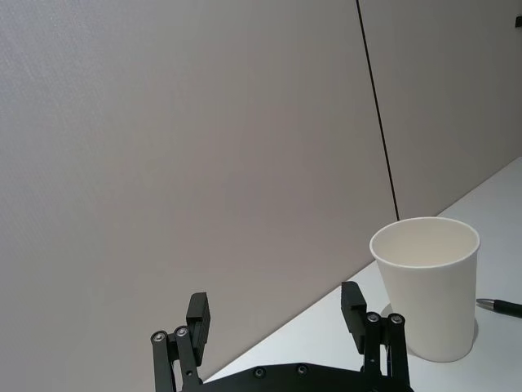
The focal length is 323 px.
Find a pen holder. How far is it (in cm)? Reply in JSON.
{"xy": [426, 286], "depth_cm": 25.8}
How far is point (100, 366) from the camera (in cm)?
29.3
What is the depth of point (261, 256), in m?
0.373
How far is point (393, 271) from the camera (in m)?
0.262
